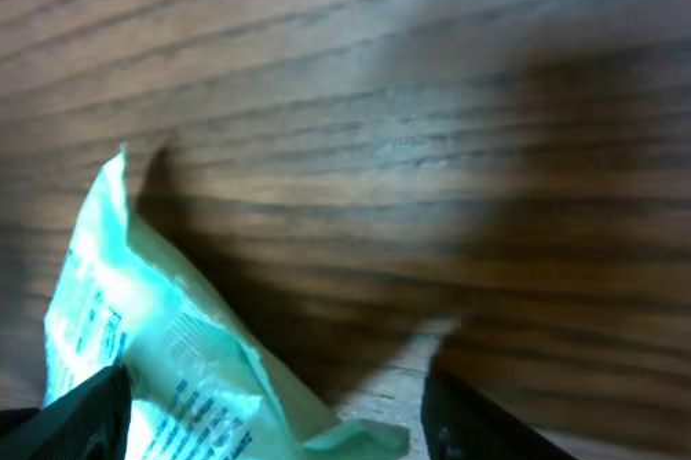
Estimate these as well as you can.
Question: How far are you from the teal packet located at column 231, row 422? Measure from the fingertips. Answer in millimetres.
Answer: The gap is 14 millimetres.

